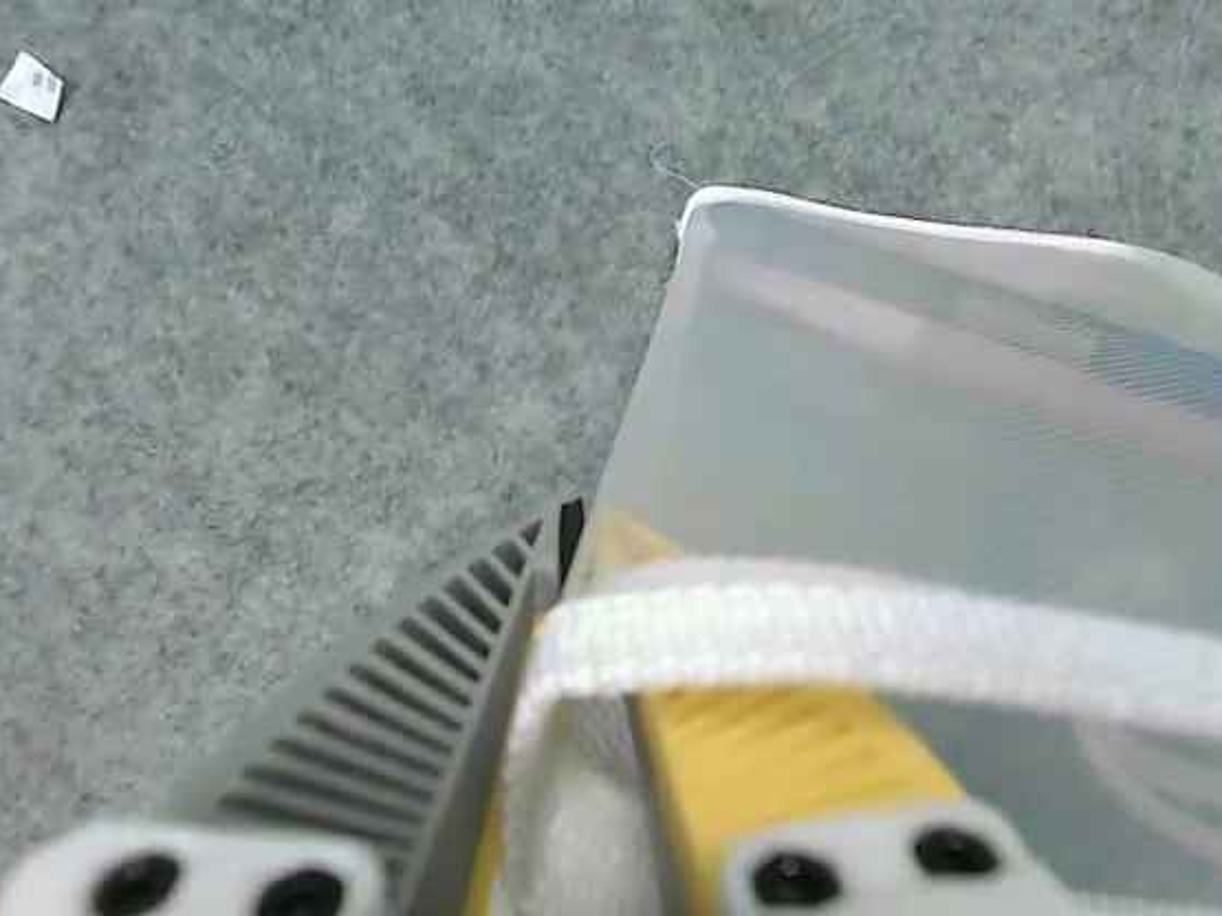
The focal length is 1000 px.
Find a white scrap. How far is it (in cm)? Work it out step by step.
Position in the image: (31, 86)
Endpoints: (6, 71), (61, 104)
Size in the image = √((61 − 6)² + (104 − 71)²) = 64 px
True size ≈ 1.5 cm
Distance from the camera = focal length × true size / size in the image = 1000 × 1.5 / 64 = 23.4 cm
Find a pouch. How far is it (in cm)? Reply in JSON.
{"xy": [914, 390], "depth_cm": 19.4}
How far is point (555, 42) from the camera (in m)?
0.258
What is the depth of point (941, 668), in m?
0.068
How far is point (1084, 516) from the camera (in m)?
0.191
